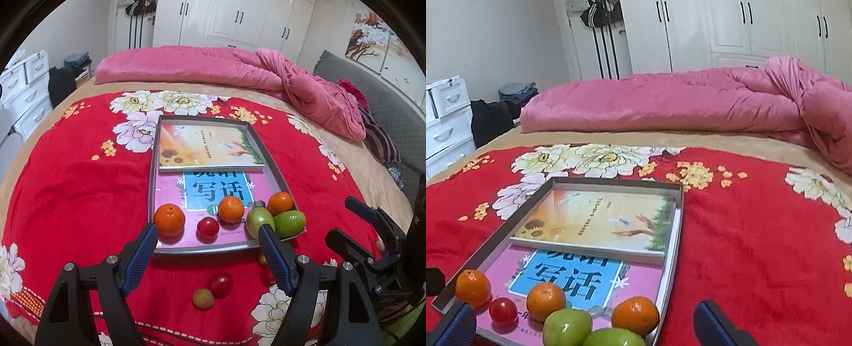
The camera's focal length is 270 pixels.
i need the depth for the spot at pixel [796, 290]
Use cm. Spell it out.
twenty-three centimetres
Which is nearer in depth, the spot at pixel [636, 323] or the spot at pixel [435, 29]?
the spot at pixel [636, 323]
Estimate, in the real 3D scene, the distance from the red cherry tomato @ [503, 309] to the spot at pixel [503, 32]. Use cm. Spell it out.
two hundred seventy-two centimetres
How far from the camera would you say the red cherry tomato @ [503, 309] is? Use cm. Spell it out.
twenty centimetres
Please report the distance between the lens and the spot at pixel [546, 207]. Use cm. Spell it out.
thirty-nine centimetres
